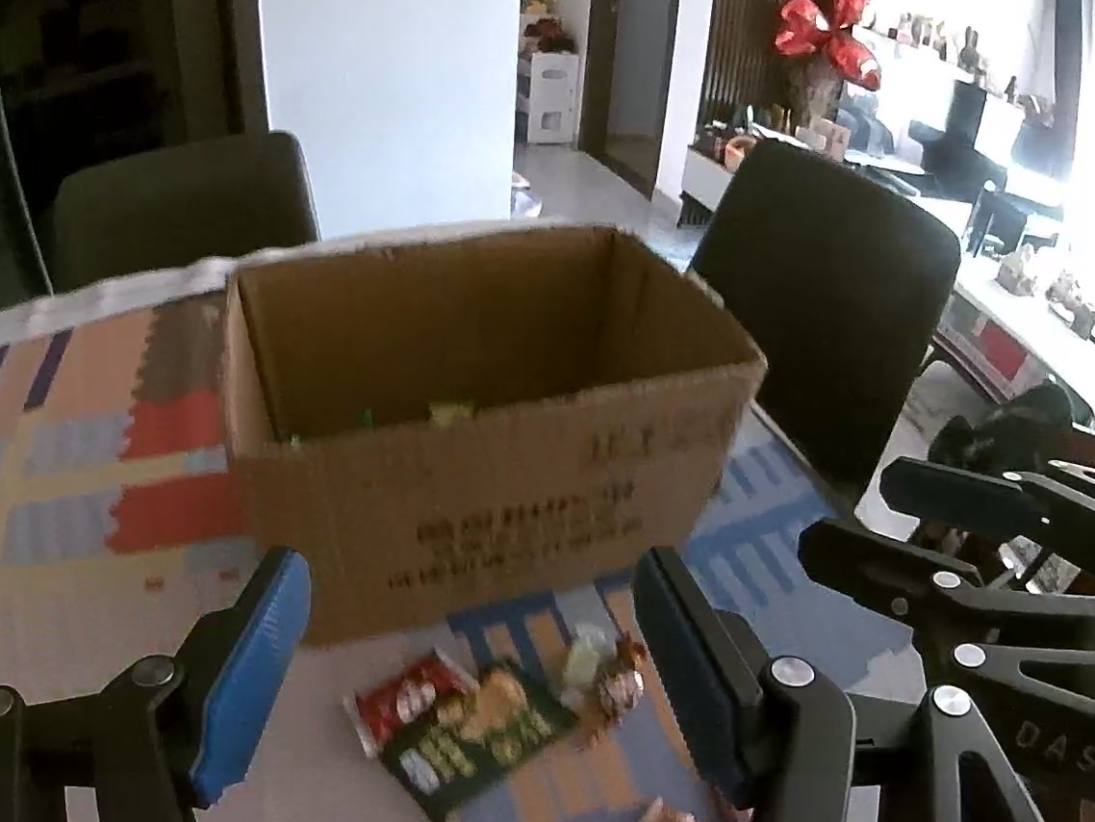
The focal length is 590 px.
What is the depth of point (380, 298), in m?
0.327
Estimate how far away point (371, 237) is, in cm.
66.2
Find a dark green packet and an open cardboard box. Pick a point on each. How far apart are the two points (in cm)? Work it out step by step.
Dark green packet: pixel (484, 741), depth: about 24.5 cm
Open cardboard box: pixel (479, 491), depth: about 23.4 cm
Difference in the image plane: about 12.3 cm
Depth difference = 24.5 - 23.4 = 1.1 cm
Total distance = sqrt(difference in the image plane^2 + depth difference^2) = sqrt(12.3^2 + 1.1^2) = 12.3 cm
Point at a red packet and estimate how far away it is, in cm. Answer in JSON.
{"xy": [404, 703], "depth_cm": 25.2}
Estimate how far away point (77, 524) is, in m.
0.339
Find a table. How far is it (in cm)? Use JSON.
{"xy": [69, 615], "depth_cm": 28.6}
